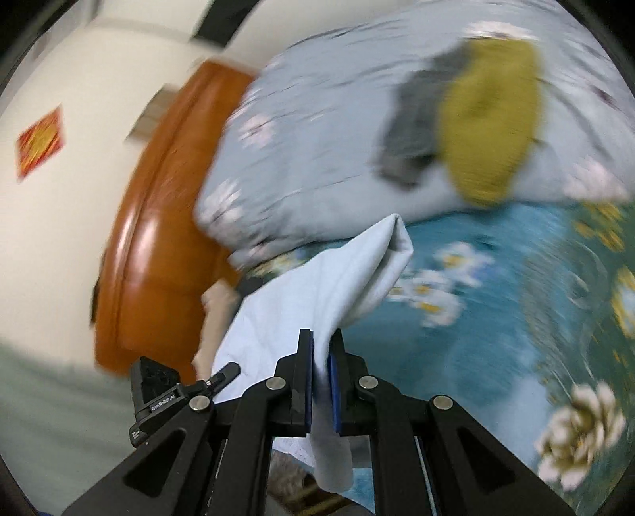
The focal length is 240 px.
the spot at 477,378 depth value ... 27 centimeters.
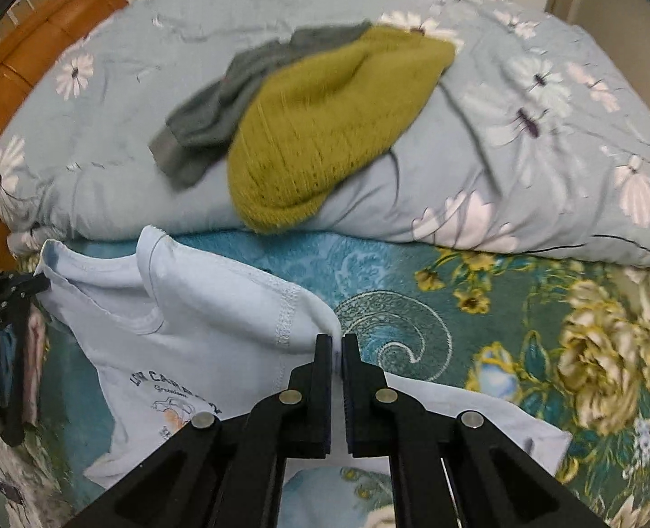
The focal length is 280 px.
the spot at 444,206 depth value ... 27 centimeters.
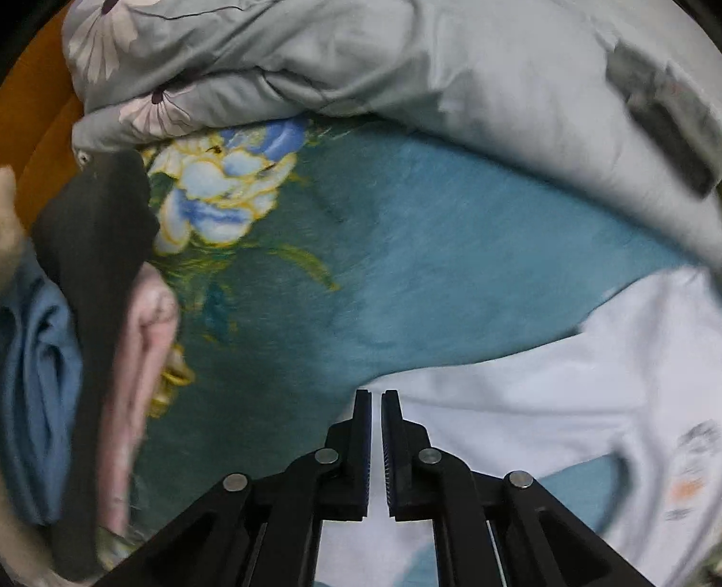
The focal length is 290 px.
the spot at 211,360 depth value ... 20 centimeters.
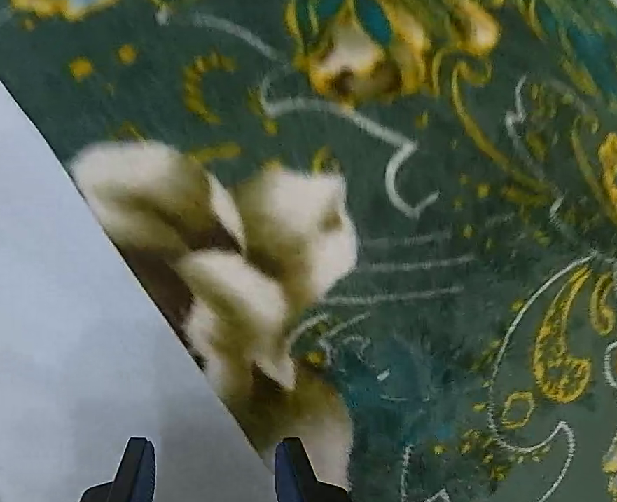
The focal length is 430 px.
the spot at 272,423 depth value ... 15 centimeters.
